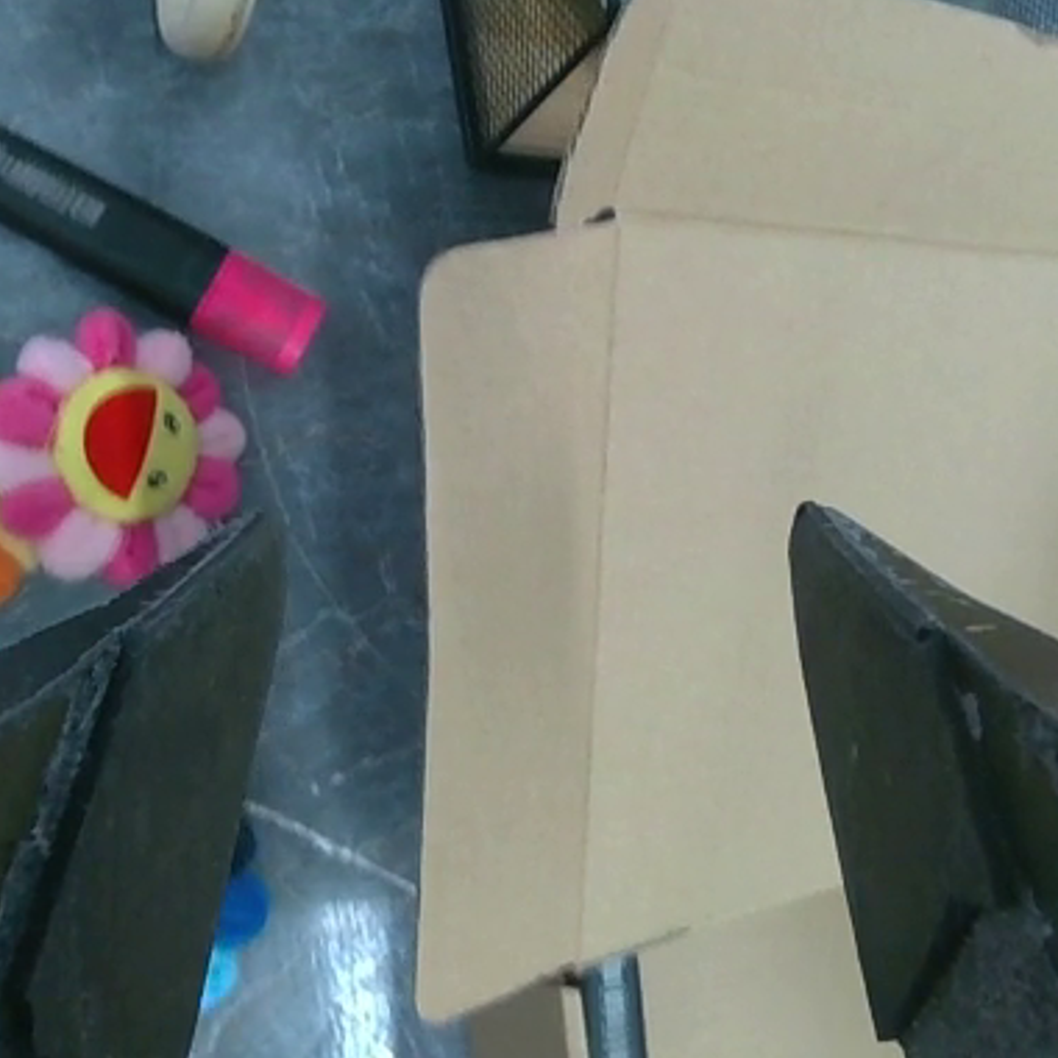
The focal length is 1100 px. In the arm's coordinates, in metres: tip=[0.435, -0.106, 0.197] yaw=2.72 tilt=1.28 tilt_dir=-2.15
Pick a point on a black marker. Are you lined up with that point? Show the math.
Black marker: pixel (137, 246)
Where the gripper would land, going straight down: (235, 673)
Offset right in the picture ~ -0.043 m
Offset up in the picture ~ 0.112 m
Picture right, in the arm's axes = (cos(yaw), sin(yaw)) = (cos(2.72), sin(2.72)) = (-0.912, 0.409)
Picture up, in the arm's axes = (-sin(yaw), cos(yaw)) = (-0.409, -0.912)
Move = offset right * picture right + offset up * picture up = -0.043 * (-0.912, 0.409) + 0.112 * (-0.409, -0.912) = (-0.007, -0.120) m
New position = tip + move = (0.435, -0.106) + (-0.007, -0.120) = (0.428, -0.226) m
Length of the move = sqrt((-0.007)**2 + (-0.120)**2) = 0.120 m
Lined up (within 0.02 m)? 0.120 >= 0.02, so no
